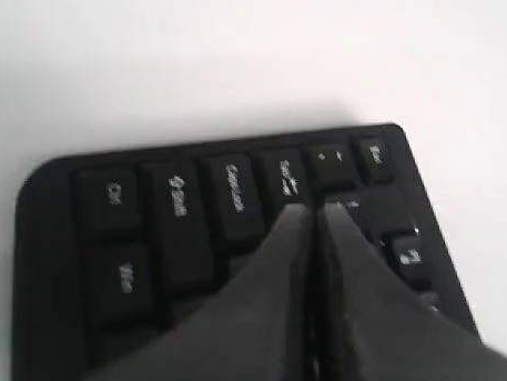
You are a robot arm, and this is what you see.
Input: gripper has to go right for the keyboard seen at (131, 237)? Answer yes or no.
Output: no
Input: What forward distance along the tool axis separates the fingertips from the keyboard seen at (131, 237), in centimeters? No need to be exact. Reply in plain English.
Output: The along-axis distance from the fingertips to the keyboard seen at (131, 237) works out to 4 centimeters.
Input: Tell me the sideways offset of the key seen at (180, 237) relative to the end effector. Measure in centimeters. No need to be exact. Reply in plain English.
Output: The side-to-side move that centers the gripper on the key seen at (180, 237) is 4 centimeters to the left.
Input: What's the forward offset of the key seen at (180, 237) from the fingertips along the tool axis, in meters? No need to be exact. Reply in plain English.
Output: Depth-wise, along the approach, the key seen at (180, 237) lies in front of the fingers by 0.04 meters.
